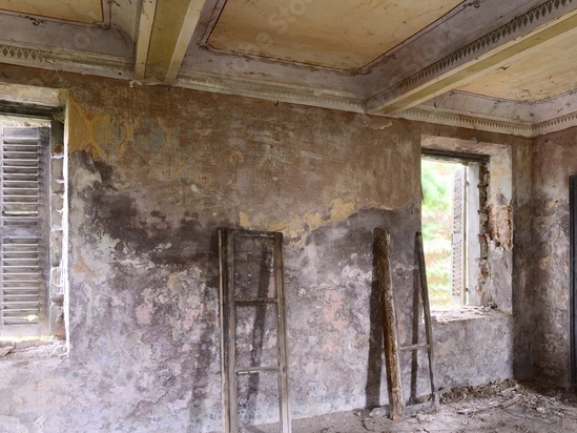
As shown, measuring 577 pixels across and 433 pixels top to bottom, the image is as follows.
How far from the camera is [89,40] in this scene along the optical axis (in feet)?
10.5

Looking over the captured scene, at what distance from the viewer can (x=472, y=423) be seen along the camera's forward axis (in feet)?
11.3

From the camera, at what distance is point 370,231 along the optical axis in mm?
3907

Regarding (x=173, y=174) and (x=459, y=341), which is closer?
(x=173, y=174)

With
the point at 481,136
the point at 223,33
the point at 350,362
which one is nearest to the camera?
the point at 223,33

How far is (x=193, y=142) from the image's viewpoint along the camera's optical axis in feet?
11.3

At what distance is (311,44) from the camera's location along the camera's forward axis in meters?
3.29

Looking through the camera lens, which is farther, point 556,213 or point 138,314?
point 556,213

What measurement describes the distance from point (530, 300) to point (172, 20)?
4058 millimetres

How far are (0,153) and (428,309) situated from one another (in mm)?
3999

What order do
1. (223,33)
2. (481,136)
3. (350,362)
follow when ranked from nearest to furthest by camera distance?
1. (223,33)
2. (350,362)
3. (481,136)

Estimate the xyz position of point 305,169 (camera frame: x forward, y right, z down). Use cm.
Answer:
(372, 15, -36)

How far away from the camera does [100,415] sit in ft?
10.2

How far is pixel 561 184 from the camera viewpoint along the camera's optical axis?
4.33 metres

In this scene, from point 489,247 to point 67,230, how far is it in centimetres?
382

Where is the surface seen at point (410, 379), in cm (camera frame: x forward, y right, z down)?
(395, 108, 144)

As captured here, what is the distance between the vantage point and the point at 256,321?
353 cm

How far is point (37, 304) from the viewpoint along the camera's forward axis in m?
4.16

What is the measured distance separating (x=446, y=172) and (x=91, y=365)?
10.0 metres

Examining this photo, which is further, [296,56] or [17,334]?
[17,334]

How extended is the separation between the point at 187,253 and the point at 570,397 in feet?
11.7

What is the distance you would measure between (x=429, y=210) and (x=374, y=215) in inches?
304

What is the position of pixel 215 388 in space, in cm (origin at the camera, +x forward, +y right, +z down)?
(335, -51, 125)
